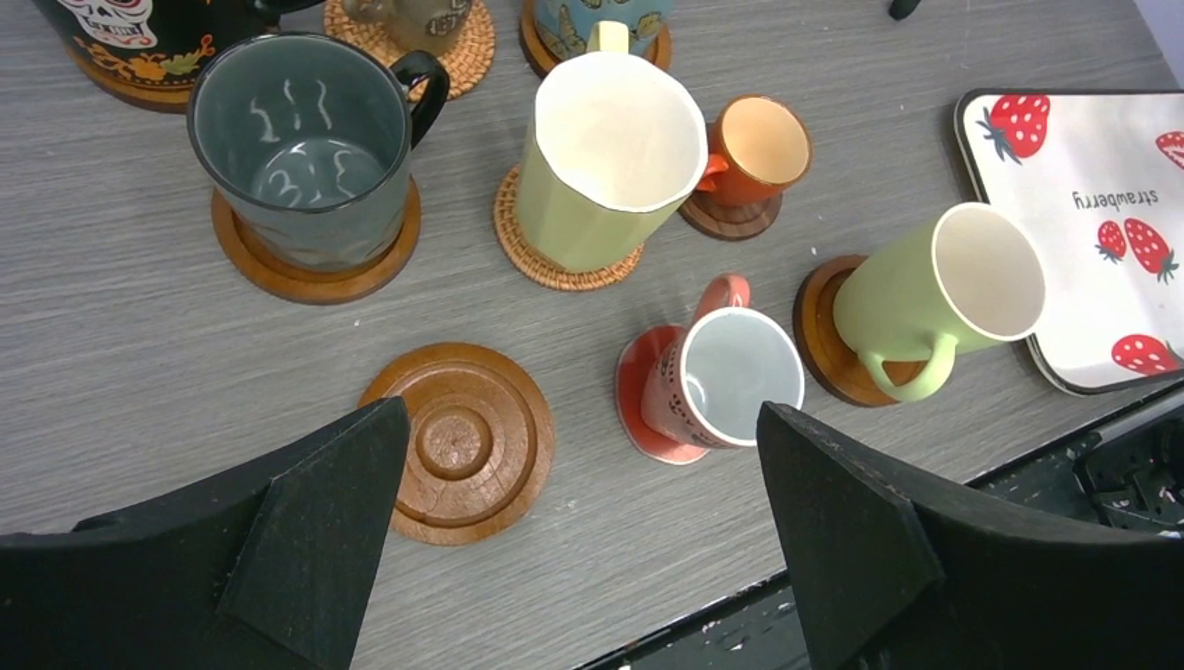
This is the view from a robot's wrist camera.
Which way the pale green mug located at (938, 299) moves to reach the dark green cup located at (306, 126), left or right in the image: left.
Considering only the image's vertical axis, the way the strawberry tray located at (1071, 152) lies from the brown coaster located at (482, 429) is up.
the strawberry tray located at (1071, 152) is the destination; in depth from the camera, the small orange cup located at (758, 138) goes farther
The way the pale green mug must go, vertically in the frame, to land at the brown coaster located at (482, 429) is down.
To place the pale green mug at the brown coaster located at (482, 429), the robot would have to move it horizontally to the left in the image.
